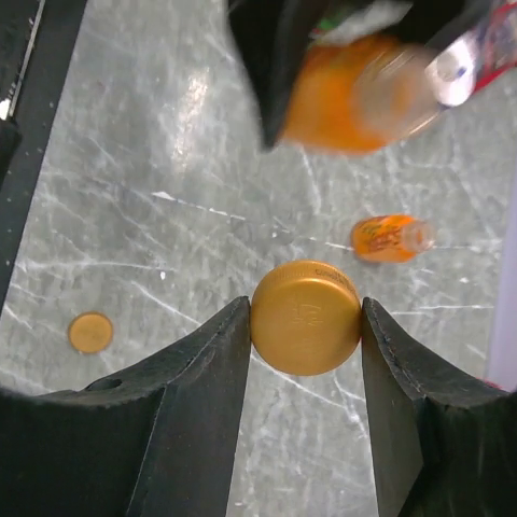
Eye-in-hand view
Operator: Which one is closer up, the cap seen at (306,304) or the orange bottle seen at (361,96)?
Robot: cap
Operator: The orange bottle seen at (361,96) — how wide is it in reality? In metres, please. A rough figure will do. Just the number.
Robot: 0.07
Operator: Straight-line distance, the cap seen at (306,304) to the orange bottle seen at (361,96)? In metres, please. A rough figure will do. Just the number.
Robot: 0.11
